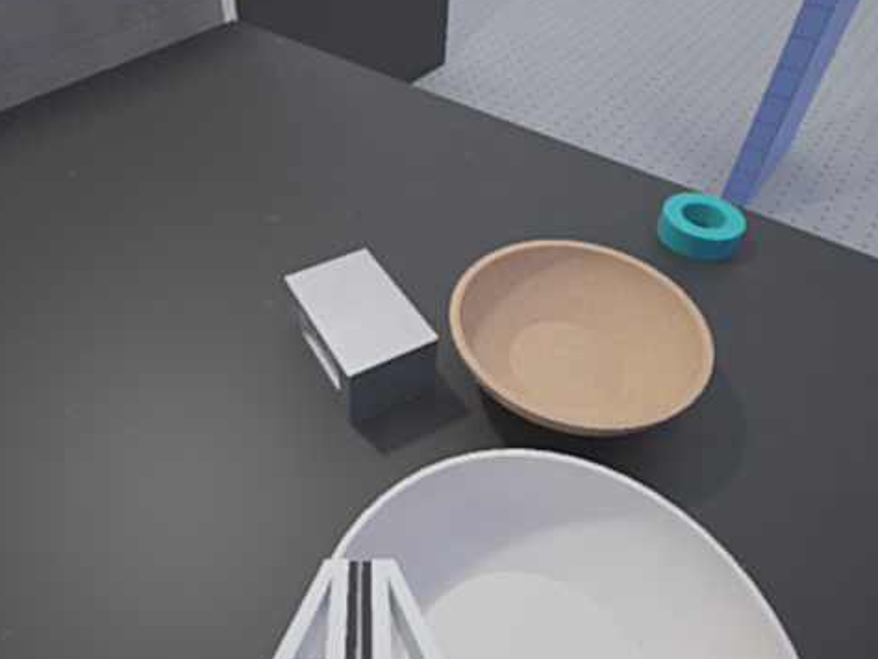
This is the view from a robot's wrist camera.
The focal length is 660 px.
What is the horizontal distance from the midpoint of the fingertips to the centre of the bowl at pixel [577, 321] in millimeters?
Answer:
229
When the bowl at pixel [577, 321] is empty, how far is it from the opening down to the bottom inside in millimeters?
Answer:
36
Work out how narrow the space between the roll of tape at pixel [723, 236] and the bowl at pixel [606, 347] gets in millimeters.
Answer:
84
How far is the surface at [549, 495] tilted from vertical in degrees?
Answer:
29
